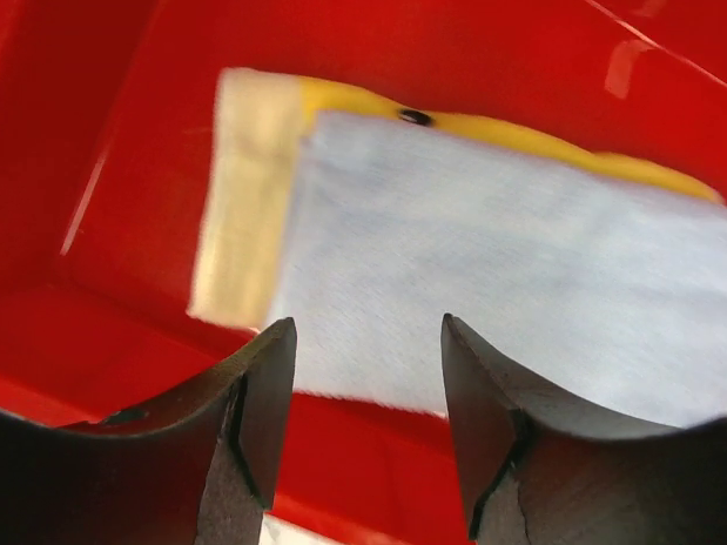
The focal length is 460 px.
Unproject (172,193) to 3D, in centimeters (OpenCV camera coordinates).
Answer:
(-9.6, -4.0, 23.2)

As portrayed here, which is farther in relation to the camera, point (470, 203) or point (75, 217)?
point (75, 217)

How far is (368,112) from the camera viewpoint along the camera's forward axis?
0.202m

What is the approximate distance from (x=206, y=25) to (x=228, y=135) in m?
0.070

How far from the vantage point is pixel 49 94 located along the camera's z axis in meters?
0.177

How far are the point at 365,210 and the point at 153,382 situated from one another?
0.123m

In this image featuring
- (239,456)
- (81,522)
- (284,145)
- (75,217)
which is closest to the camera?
(81,522)

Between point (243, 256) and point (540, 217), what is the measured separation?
132mm

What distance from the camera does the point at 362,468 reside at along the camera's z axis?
221 mm

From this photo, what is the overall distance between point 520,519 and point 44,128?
211 millimetres

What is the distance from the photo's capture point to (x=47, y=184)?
20.0 cm

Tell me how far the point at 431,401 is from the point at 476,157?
118mm

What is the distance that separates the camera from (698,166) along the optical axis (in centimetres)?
24.1

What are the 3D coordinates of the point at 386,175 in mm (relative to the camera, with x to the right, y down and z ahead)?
(10, -41, 193)

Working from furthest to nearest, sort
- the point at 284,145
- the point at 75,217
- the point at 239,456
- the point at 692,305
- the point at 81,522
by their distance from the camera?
the point at 75,217, the point at 692,305, the point at 284,145, the point at 239,456, the point at 81,522

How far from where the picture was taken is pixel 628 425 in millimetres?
71

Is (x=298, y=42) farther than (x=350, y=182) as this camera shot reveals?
Yes

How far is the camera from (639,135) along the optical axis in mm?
237

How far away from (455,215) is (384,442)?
0.128m

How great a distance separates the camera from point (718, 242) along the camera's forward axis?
8.03 inches

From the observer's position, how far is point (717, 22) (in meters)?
0.208

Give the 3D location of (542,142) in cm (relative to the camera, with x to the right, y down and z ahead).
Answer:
(8.7, -6.3, 22.2)

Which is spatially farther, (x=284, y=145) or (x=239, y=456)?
(x=284, y=145)
